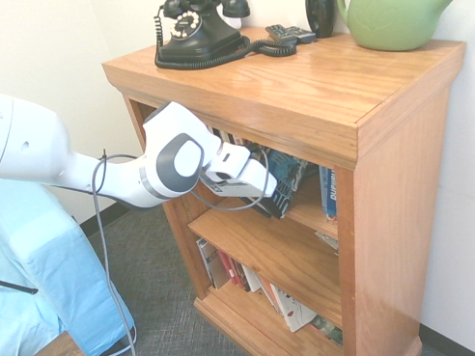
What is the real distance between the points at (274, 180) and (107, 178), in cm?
30.3
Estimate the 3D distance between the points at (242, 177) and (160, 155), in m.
0.16
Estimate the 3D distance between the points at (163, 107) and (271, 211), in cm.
31.9
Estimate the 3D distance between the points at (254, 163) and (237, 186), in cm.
7.9
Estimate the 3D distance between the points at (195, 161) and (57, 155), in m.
0.22
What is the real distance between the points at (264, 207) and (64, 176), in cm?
39.6
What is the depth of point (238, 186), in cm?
76.7
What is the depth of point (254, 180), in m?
0.71
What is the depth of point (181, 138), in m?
0.66
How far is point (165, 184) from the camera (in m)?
0.63
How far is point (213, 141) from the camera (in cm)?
73.1
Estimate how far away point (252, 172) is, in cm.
71.3
